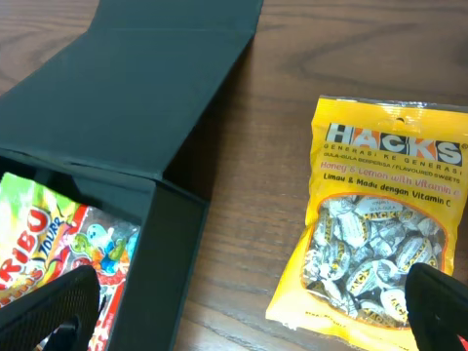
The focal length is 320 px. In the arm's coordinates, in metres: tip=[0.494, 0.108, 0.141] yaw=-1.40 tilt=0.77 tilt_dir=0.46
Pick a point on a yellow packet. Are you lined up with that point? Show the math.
Yellow packet: at (397, 149)
Where the gripper would land, going straight down: (298, 280)
Offset right in the image ≈ 0.071 m
Offset up in the image ≈ 0.085 m
Image right, in the arm's axes = (cos(yaw), sin(yaw)) = (cos(-1.40), sin(-1.40)) = (0.170, -0.985)
Image up, in the arm's axes = (-sin(yaw), cos(yaw)) = (0.985, 0.170)
Move = offset right * image right + offset up * image up = 0.071 * (0.170, -0.985) + 0.085 * (0.985, 0.170) = (0.096, -0.055) m
Target = tip + move = (0.494, 0.108) + (0.096, -0.055) = (0.590, 0.053) m
Length of the move = sqrt(0.096^2 + (-0.055)^2) = 0.111 m
Lined up (within 0.02 m)? 0.111 >= 0.02, so no
